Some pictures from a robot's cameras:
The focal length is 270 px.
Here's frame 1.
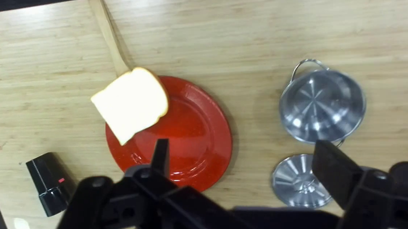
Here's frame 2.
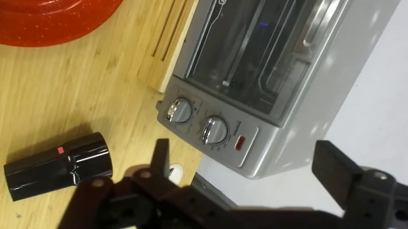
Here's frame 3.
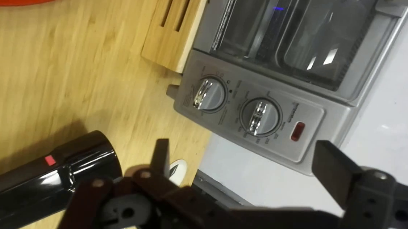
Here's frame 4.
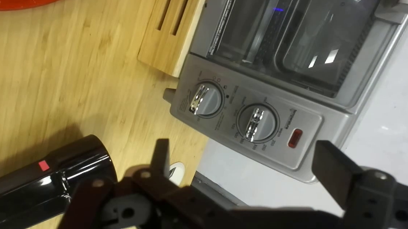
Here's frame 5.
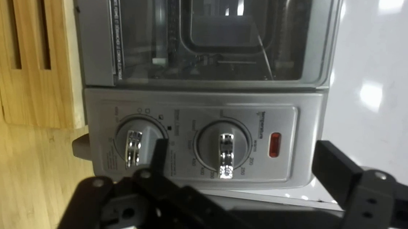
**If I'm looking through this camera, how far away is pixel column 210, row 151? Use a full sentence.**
The distance between the lens and pixel column 210, row 151 is 20 cm.

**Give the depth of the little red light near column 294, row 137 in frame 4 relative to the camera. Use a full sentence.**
The scene depth at the little red light near column 294, row 137 in frame 4 is 27 cm.

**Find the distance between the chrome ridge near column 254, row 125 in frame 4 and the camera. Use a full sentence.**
Seen from the camera, the chrome ridge near column 254, row 125 in frame 4 lies at a depth of 27 cm.

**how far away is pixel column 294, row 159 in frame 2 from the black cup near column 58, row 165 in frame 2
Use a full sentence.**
A string stretched from the black cup near column 58, row 165 in frame 2 to pixel column 294, row 159 in frame 2 would measure 36 cm.

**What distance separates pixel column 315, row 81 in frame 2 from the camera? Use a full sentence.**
From where the picture was taken, pixel column 315, row 81 in frame 2 is about 33 cm away.

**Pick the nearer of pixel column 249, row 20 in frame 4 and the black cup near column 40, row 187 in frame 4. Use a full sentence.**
When pixel column 249, row 20 in frame 4 and the black cup near column 40, row 187 in frame 4 are compared by distance to the camera, the closer is the black cup near column 40, row 187 in frame 4.

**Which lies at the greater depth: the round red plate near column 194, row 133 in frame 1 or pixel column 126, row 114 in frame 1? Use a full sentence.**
Of the round red plate near column 194, row 133 in frame 1 and pixel column 126, row 114 in frame 1, the more distant from the viewpoint is the round red plate near column 194, row 133 in frame 1.

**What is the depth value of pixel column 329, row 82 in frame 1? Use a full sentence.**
Pixel column 329, row 82 in frame 1 sits 41 cm from the camera.

